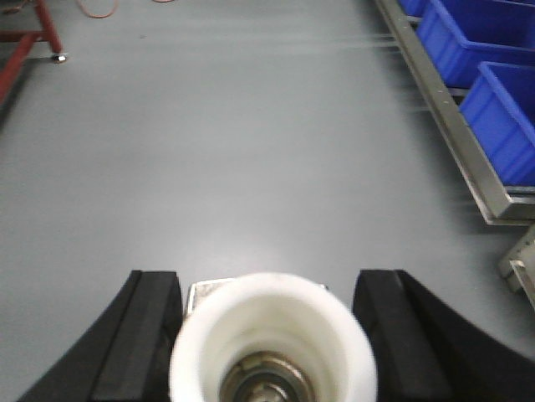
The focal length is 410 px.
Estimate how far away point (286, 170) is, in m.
1.559
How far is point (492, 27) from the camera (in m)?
1.495
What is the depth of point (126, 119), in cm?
172.0
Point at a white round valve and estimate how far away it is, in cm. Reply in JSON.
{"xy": [270, 338], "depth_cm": 12.4}
